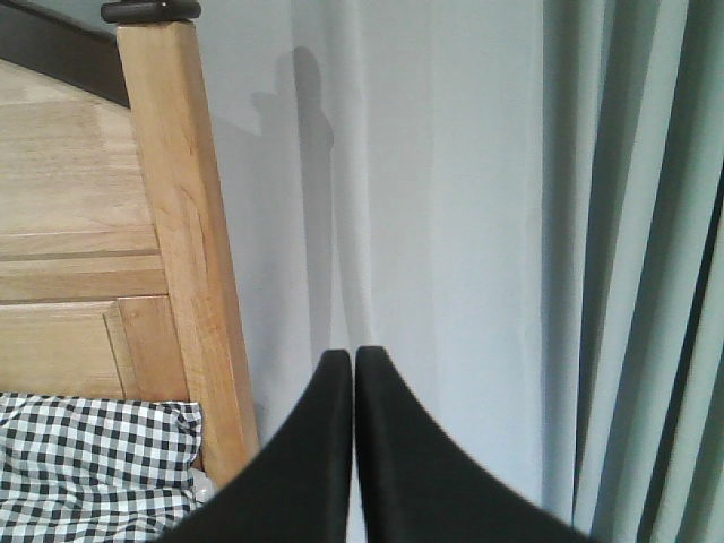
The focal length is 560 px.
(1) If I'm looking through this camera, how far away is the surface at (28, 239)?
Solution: 61.9 centimetres.
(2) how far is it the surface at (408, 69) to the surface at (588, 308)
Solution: 45.1 centimetres.
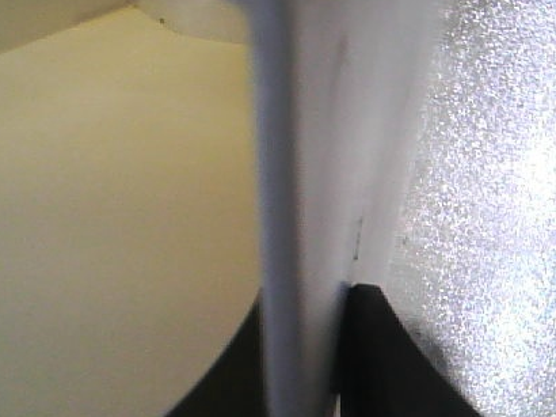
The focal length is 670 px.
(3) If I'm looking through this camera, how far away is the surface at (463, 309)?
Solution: 58.5 centimetres.
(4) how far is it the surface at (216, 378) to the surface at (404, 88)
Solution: 12.6 centimetres.
